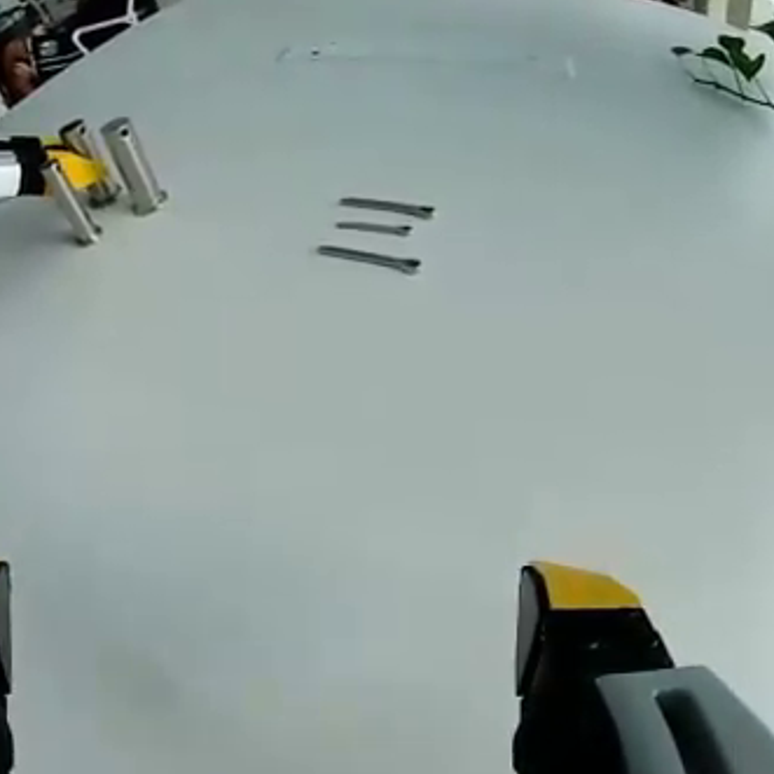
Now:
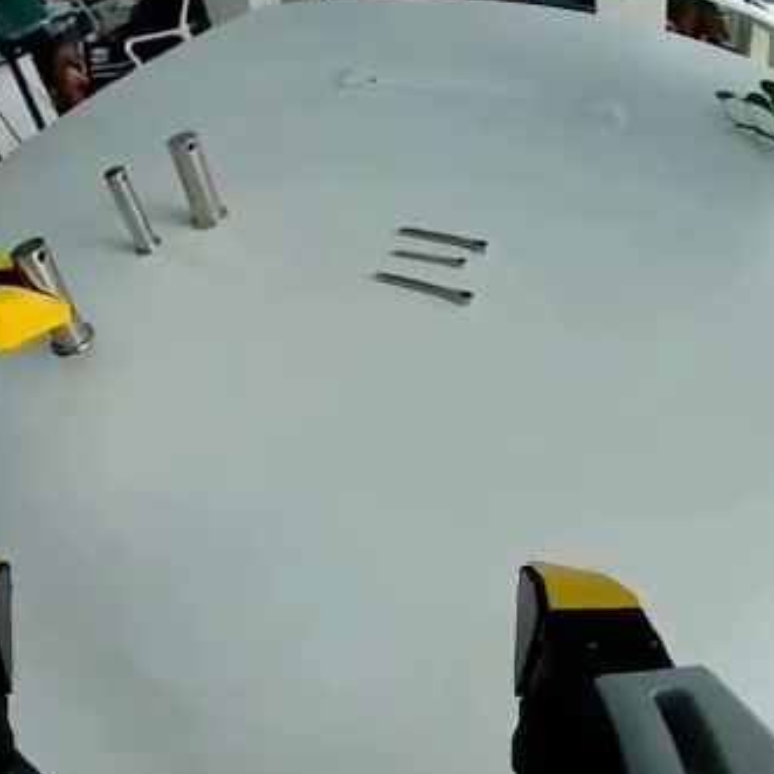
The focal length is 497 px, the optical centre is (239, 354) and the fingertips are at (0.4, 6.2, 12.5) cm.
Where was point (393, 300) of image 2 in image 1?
[339, 273]
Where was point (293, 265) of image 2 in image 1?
[234, 244]
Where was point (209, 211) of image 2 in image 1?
[148, 197]
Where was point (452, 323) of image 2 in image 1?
[401, 294]
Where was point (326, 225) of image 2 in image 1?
[267, 201]
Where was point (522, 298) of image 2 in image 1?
[473, 263]
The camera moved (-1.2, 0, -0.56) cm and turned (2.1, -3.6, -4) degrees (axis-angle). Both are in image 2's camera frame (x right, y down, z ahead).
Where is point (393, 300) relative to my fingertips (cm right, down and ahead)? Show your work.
Match in image 1: (339, 273)
Lens distortion: too large to triangulate
Depth ≈ 24.1 cm
Right of the camera ≈ 7.7 cm
Down from the camera ≈ -2.7 cm
Offset = (right, down, depth) - fingertips = (7.7, -2.7, 24.1) - (0.4, 6.2, 12.5) = (7.3, -8.9, 11.6) cm
Would the fingertips close on that exact spot? no
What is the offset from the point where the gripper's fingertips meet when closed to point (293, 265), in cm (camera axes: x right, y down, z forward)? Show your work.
Match in image 1: (234, 244)
Lens distortion: small
With the camera's turn undone = (234, 244) rotated by (-2.1, 3.6, 4) degrees = (272, 264)
Disparity in x = 272 - 293 = -21 px
Pixels from centre = 272 - 239 = 33 px
Depth = (focal length × move right - pixels from centre × move ahead) / disparity = (497 × (-1.2) - 33 × (-0.56)) / (-21) = (-596.4 - (-18.48)) / (-21) = -577.92 / (-21) = 27.5 cm
Right of the camera = (x - centre x) × depth / focal length = (293 - 239) × 27.5 / 497 = 3.0 cm
Down from the camera = (y - centre y) × depth / focal length = (265 - 354) × 27.5 / 497 = -4.9 cm
Offset = (right, down, depth) - fingertips = (3.0, -4.9, 27.5) - (0.4, 6.2, 12.5) = (2.6, -11.1, 15.0) cm
Would the fingertips close on that exact spot? no
